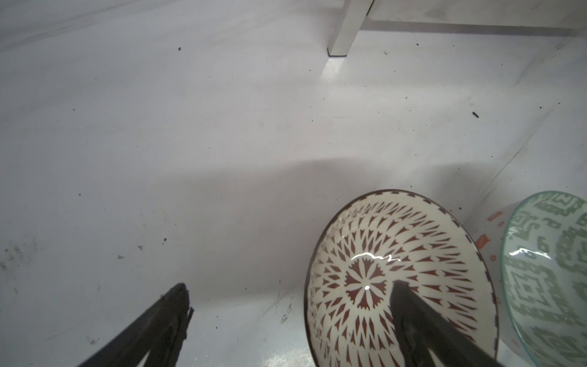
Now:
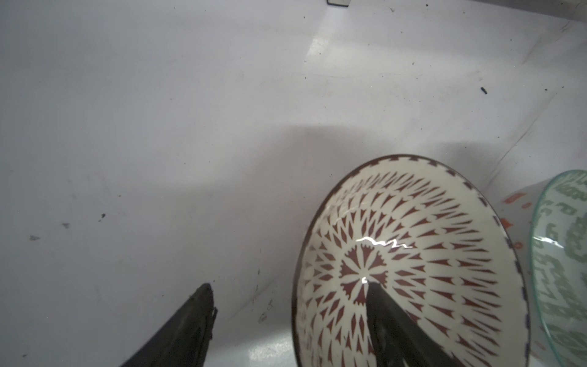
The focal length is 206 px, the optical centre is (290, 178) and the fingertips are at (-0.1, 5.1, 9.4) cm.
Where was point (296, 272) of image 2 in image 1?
[306, 281]
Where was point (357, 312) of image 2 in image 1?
[360, 314]
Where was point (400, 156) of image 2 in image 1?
[383, 191]
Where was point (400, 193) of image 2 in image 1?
[391, 216]
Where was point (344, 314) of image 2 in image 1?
[349, 315]
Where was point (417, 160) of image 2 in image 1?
[398, 193]
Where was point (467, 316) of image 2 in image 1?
[451, 318]
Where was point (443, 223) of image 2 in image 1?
[429, 240]
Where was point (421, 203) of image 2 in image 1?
[409, 224]
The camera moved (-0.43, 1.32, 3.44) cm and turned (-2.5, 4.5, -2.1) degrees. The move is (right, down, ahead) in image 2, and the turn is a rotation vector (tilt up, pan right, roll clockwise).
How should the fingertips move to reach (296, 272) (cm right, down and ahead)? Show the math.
Same point in image 1: (306, 281)
Lens distortion: small
With the camera's turn undone = (306, 281) rotated by (2.5, -4.5, 2.1) degrees = (286, 270)
Disparity in x = 286 - 296 = -10 px
Pixels from centre = 286 - 290 = -4 px
Depth = (focal length × move right - pixels from centre × move ahead) / disparity = (206 × (-0.43) - (-4) × 3.44) / (-10) = (-88.58 - (-13.76)) / (-10) = -74.82 / (-10) = 7.5 cm
Right of the camera ≈ 0.2 cm
Down from the camera ≈ 3.2 cm
From the fingertips = (right, down, depth) - fingertips = (0.2, 3.2, 7.5) - (-0.1, 5.1, 9.4) = (0.3, -1.9, -1.9) cm
If I closed now, would that point be between the fingertips? no
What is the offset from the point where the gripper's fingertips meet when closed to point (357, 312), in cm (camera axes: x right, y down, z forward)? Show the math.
Same point in image 1: (360, 314)
Lens distortion: small
With the camera's turn undone = (360, 314) rotated by (2.5, -4.5, 2.1) degrees = (336, 301)
Disparity in x = 336 - 357 = -21 px
Pixels from centre = 336 - 290 = 46 px
Depth = (focal length × move right - pixels from centre × move ahead) / disparity = (206 × (-0.43) - 46 × 3.44) / (-21) = (-88.58 - 158.24) / (-21) = -246.82 / (-21) = 11.8 cm
Right of the camera ≈ 3.8 cm
Down from the camera ≈ 7.2 cm
From the fingertips = (right, down, depth) - fingertips = (3.8, 7.2, 11.8) - (-0.1, 5.1, 9.4) = (3.9, 2.1, 2.4) cm
If I closed now, would that point be between the fingertips? no
